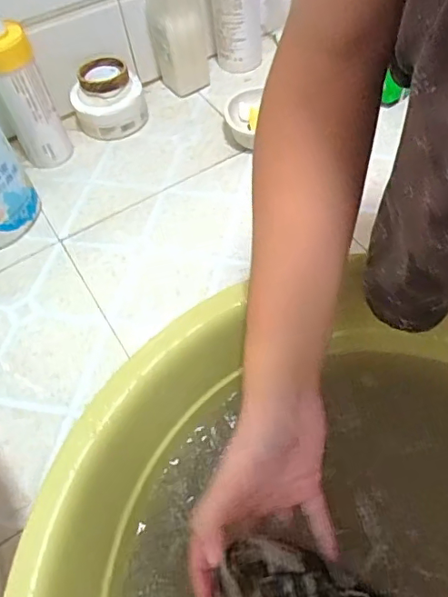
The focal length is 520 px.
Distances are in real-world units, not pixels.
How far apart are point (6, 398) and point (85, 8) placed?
544mm

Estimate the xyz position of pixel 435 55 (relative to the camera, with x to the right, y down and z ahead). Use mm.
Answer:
(86, -99, 203)

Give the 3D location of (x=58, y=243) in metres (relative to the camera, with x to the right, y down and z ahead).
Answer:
(-0.208, -0.072, 0.678)

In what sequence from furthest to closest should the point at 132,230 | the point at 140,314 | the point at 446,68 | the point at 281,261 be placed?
the point at 132,230
the point at 140,314
the point at 281,261
the point at 446,68

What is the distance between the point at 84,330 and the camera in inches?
23.53

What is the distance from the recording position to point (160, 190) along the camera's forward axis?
2.340 ft

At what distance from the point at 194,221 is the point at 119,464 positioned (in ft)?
1.238

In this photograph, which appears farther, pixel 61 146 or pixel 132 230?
pixel 61 146

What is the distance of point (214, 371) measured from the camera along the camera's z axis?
41.3 centimetres

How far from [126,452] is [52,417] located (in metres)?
0.197

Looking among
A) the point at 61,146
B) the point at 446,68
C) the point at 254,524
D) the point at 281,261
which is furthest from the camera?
the point at 61,146

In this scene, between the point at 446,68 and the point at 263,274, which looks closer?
the point at 446,68

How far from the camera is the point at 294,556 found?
13.59 inches

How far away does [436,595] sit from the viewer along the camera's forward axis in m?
0.351

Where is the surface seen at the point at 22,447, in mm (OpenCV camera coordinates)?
(-194, 143, 530)

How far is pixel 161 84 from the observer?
847mm

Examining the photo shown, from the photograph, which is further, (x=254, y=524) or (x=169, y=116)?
(x=169, y=116)

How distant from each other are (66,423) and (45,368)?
0.235 feet

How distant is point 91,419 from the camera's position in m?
0.363

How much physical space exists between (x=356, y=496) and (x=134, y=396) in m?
0.181

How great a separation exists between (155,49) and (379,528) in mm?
764

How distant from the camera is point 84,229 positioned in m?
0.689

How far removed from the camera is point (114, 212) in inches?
27.23
